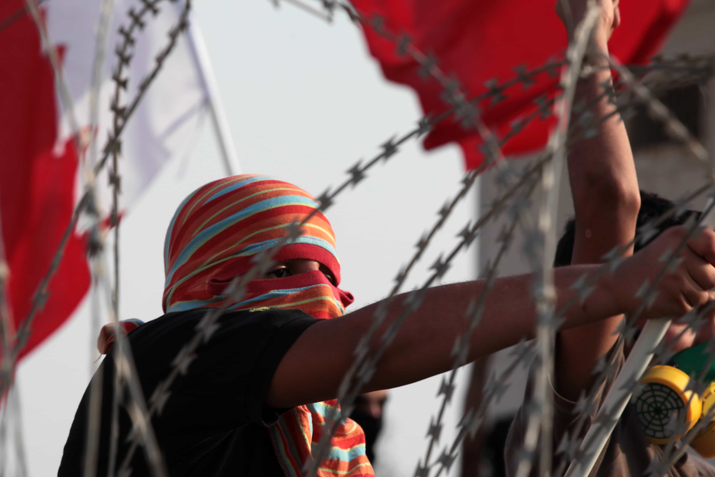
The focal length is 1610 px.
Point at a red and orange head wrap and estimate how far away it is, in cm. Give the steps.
Position in the image: (237, 241)
Endpoints: (165, 237), (337, 259)
Size in pixels = √((337 − 165)² + (259 − 237)²) = 173 px
Actual size ≈ 21.2 cm
Distance from the camera = focal length × actual size ÷ size in pixels = 1610 × 21.2 ÷ 173 = 197.3 cm
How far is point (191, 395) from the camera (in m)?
1.72
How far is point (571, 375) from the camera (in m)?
2.07
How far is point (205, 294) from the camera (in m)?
1.96
